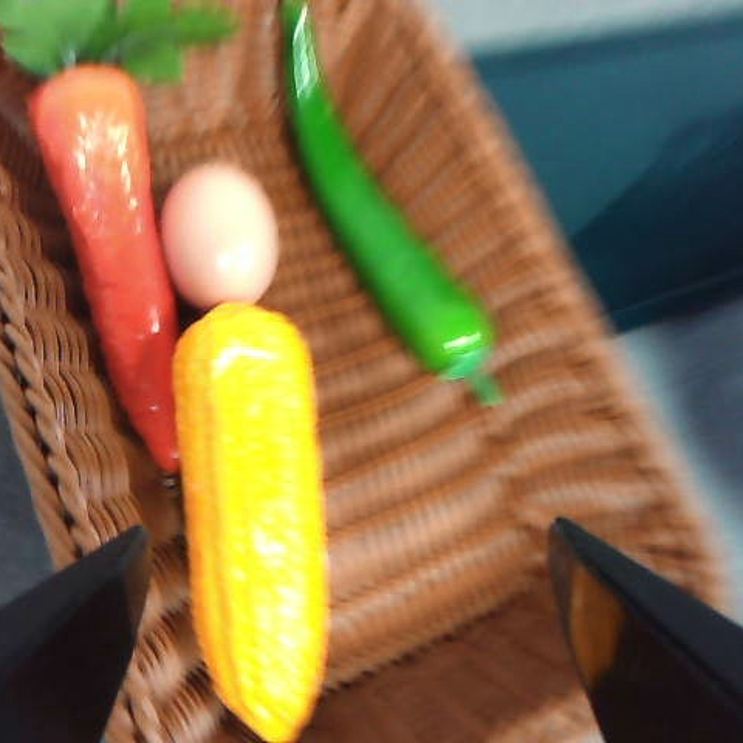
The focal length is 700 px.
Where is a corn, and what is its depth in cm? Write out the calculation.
Position in the image: (245, 395)
Edges: (187, 528), (323, 517)
Size in the image = √((323 − 187)² + (528 − 517)²) = 136 px
Physical size ≈ 4.4 cm
Distance from the camera = focal length × physical size / size in the image = 700 × 4.4 / 136 = 22.6 cm
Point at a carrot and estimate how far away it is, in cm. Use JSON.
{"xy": [87, 109], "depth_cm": 23.4}
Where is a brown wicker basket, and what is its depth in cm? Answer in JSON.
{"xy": [445, 486], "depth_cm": 28.2}
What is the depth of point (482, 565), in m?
0.275
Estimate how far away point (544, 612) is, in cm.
26.1
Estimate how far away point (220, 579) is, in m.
0.215
